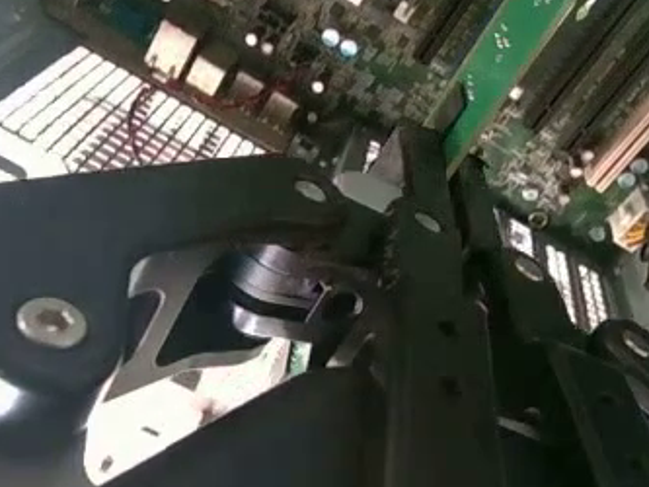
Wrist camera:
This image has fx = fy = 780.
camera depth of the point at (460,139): 15.4 cm
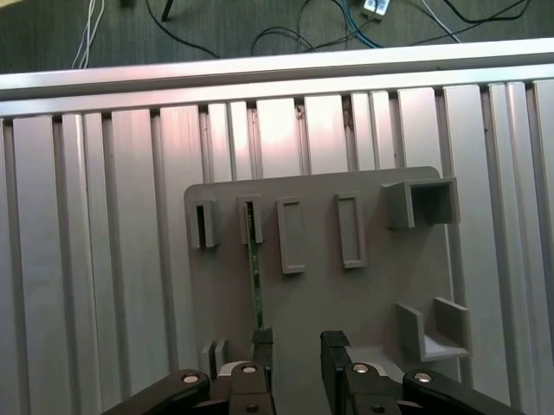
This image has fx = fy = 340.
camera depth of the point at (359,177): 27.5 cm
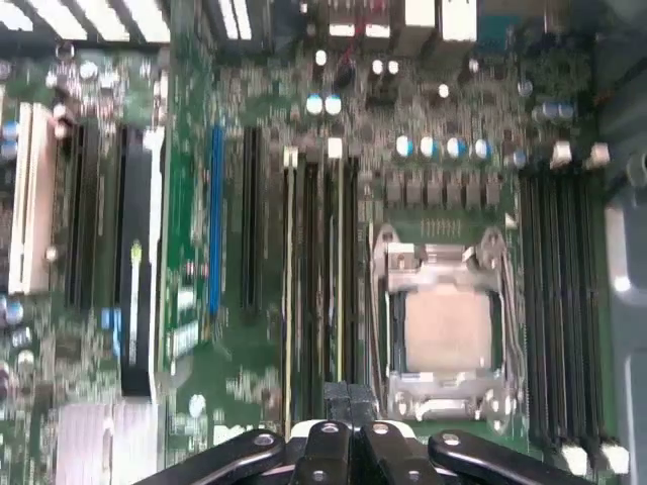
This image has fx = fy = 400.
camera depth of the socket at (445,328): 19.6 cm
